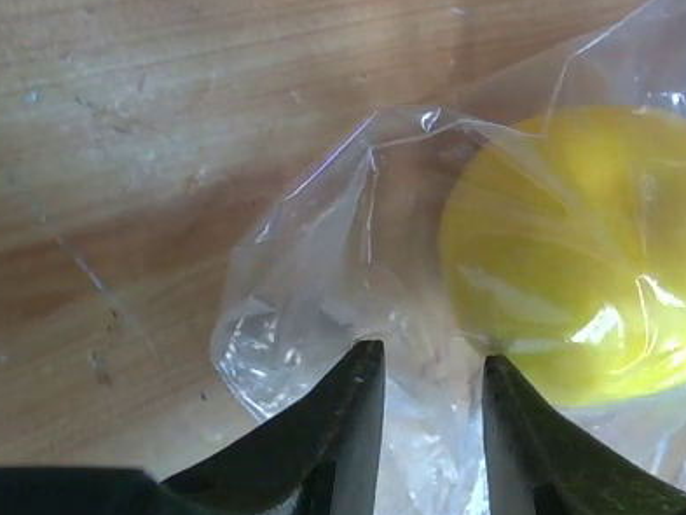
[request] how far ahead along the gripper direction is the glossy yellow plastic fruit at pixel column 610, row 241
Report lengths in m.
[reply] Approx. 0.017 meters.
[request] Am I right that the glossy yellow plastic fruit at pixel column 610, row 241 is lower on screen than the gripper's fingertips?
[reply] No.
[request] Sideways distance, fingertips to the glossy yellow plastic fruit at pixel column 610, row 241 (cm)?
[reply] From here, 3.7 centimeters right.
